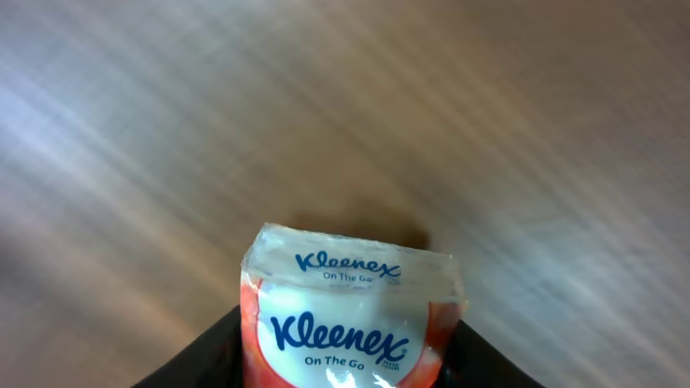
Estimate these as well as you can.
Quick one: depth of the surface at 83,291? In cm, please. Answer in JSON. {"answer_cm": 11.2}
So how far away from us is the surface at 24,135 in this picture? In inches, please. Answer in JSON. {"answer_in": 3.9}
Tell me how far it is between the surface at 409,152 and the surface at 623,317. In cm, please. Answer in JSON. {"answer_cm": 9.0}
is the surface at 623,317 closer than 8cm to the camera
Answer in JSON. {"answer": false}
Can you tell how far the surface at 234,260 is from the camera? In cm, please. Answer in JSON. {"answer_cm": 10.9}
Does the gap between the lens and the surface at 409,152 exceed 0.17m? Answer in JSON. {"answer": false}
